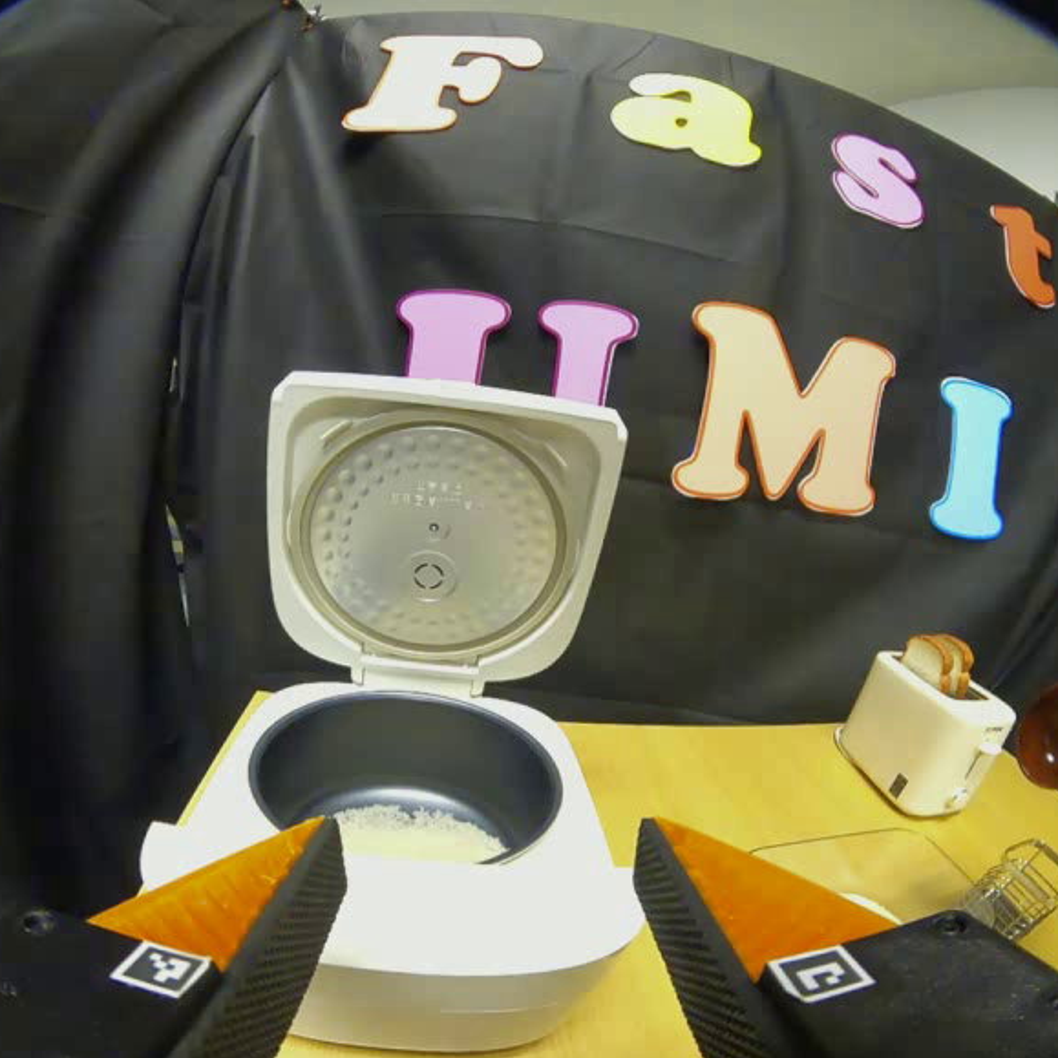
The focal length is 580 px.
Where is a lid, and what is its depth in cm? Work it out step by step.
Pixel: (437, 479)
Endpoints: (268, 517), (599, 553)
Apparent size = √((599 − 268)² + (553 − 517)²) = 333 px
Physical size ≈ 22.2 cm
Depth = focal length × physical size / apparent size = 580 × 22.2 / 333 = 38.7 cm
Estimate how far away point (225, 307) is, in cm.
58.5
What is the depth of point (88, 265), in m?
0.417
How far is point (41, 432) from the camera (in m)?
0.446
